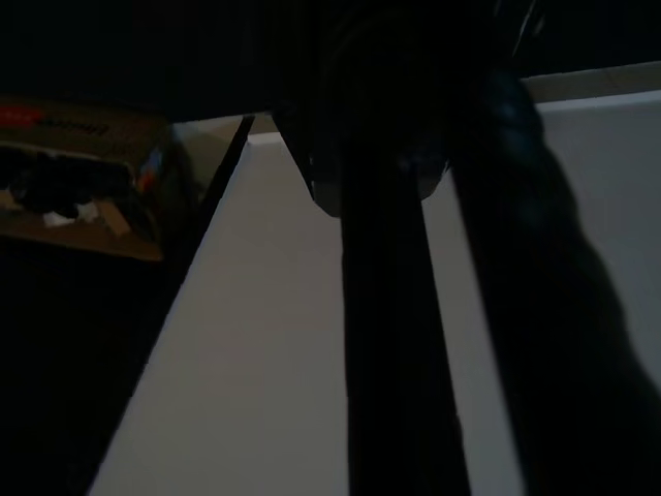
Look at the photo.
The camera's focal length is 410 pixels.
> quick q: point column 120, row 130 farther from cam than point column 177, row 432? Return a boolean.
True
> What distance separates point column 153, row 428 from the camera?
400 mm
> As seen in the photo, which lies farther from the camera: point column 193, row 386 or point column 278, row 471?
Point column 193, row 386
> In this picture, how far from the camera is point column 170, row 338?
468 mm
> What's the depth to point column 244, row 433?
383 mm
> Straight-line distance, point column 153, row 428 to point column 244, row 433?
95 mm
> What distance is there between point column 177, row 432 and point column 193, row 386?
46 mm
